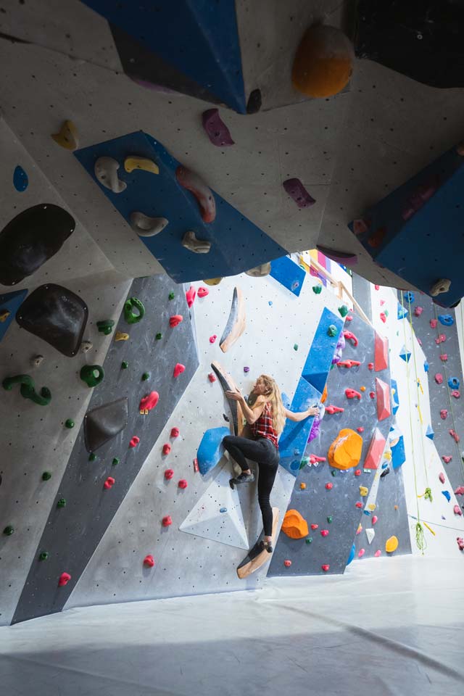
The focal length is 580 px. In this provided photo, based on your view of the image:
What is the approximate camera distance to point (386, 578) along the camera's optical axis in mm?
4848

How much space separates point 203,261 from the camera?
242 cm

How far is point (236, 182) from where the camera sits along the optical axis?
6.77ft

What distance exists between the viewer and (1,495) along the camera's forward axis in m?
2.43

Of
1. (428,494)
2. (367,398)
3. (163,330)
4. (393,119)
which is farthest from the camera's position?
(428,494)

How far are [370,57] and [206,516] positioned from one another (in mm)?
2971

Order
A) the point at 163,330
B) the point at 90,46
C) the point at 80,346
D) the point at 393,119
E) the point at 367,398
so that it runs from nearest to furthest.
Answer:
the point at 90,46 < the point at 393,119 < the point at 80,346 < the point at 163,330 < the point at 367,398

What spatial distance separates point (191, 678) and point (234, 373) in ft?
7.77

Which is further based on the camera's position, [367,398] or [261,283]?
[367,398]

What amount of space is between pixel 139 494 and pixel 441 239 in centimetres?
214

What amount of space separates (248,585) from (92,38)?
12.3 ft

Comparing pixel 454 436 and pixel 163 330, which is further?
pixel 454 436

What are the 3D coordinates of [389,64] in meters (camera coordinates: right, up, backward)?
(0.41, 0.74, -1.50)

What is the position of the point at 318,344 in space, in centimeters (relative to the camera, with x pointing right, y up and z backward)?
(71, 3, -476)

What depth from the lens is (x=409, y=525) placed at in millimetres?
7629

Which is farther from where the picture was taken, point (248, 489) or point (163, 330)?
point (248, 489)

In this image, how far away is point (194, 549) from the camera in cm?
369

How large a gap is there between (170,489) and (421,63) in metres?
2.68

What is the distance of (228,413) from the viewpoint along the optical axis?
3977mm

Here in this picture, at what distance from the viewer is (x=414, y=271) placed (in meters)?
2.16

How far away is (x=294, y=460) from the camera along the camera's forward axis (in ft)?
15.0

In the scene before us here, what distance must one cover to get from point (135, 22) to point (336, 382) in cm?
437

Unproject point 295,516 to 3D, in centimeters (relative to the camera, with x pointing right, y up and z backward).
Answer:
(54, -142, -487)
